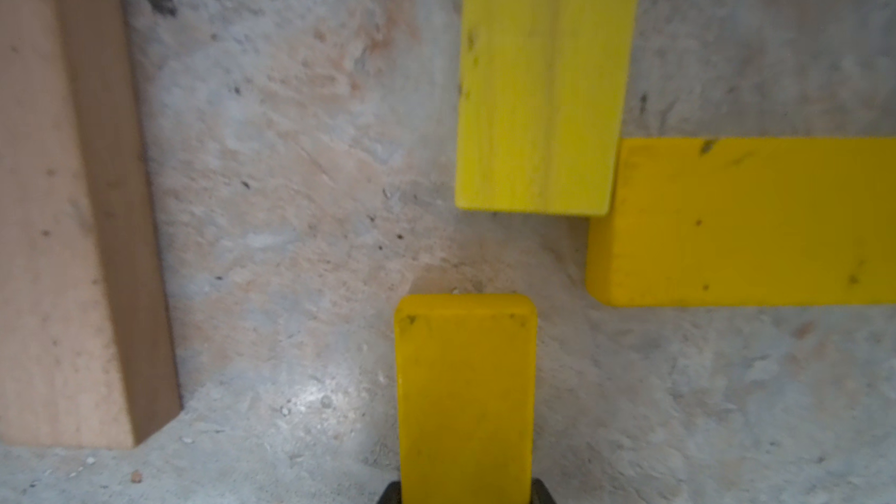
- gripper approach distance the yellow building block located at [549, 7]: 0.5 in
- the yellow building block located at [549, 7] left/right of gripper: right
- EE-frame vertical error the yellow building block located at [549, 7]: up 4.0 in
